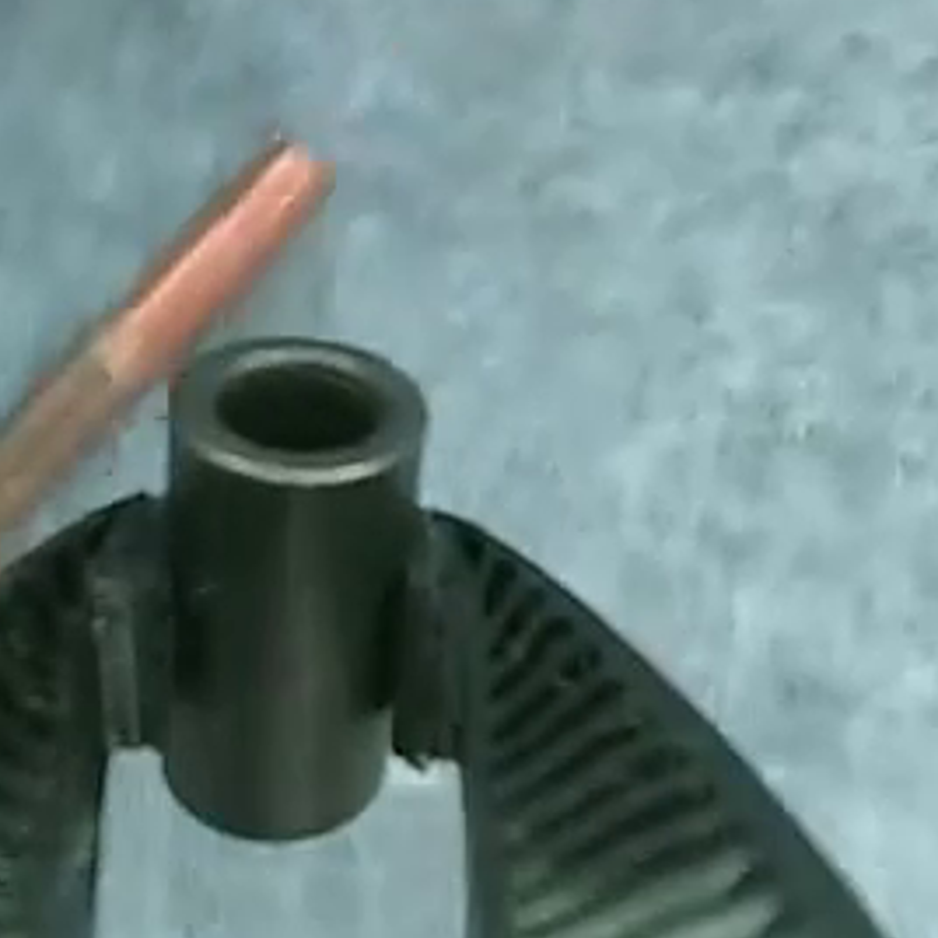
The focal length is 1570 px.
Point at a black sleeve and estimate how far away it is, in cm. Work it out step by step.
Pixel: (292, 547)
Endpoints: (260, 837), (312, 340)
Size in the image = √((312 − 260)² + (837 − 340)²) = 500 px
Physical size ≈ 3.7 cm
Depth = focal length × physical size / size in the image = 1570 × 3.7 / 500 = 11.6 cm
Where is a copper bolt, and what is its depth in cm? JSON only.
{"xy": [75, 411], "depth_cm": 16.7}
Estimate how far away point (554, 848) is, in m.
0.089
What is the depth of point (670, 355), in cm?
16.9
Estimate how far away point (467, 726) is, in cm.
10.1
